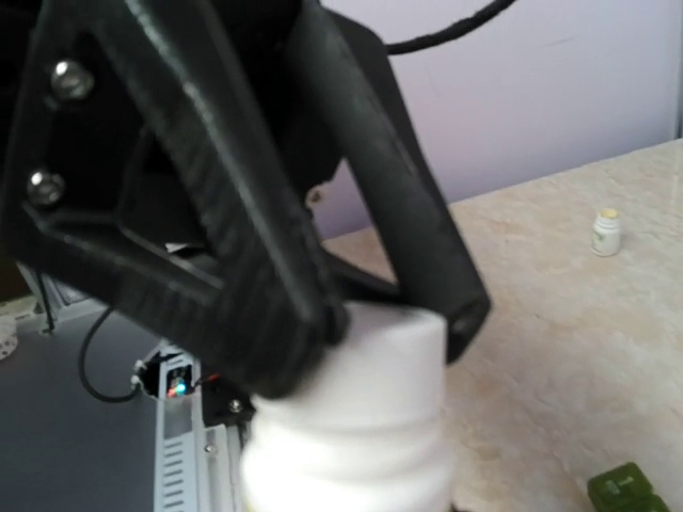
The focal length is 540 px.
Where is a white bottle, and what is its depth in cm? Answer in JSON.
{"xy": [354, 443], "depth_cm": 6.7}
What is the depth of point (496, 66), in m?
0.707
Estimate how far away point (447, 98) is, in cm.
71.4
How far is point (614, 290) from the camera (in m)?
0.526
